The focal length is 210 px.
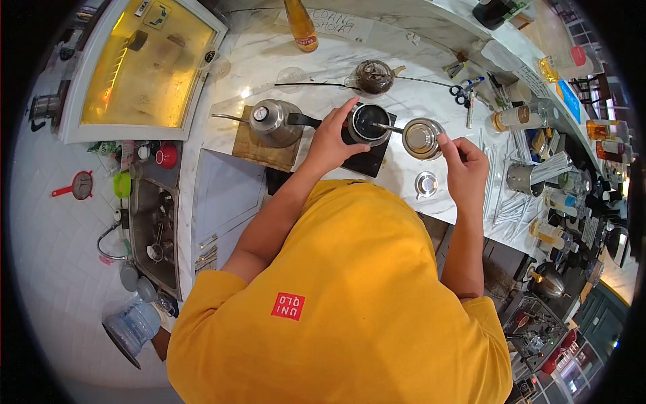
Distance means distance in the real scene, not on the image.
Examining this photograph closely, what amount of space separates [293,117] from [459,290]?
482 mm

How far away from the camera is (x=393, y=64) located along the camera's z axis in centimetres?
46.8

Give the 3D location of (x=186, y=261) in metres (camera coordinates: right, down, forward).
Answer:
(-0.583, 0.213, 0.695)

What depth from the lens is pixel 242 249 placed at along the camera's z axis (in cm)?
37.4

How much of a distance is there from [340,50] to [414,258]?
0.589 m

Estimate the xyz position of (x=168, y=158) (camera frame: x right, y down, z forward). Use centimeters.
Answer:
(-56.8, -18.4, 56.4)

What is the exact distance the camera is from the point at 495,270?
2.319 feet

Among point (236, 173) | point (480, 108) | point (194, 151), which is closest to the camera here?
point (480, 108)

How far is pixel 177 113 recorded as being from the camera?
1.538 ft

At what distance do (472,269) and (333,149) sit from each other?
1.123ft

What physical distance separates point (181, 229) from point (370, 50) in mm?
916

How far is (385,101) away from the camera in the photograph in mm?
501

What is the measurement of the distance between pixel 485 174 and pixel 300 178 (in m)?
0.325

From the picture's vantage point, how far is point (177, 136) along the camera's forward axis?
51.1cm

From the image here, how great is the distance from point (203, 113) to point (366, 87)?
527 mm

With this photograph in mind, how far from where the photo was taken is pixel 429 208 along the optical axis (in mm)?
565

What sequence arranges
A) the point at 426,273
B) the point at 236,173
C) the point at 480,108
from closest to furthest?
the point at 426,273, the point at 480,108, the point at 236,173

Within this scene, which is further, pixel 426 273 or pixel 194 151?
pixel 194 151

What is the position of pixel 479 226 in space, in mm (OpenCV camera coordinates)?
(244, 26, 265)

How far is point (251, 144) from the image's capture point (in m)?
0.564

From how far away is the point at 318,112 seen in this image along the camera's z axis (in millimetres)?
533

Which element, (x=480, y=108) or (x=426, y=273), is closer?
(x=426, y=273)

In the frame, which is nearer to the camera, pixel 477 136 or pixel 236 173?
pixel 477 136
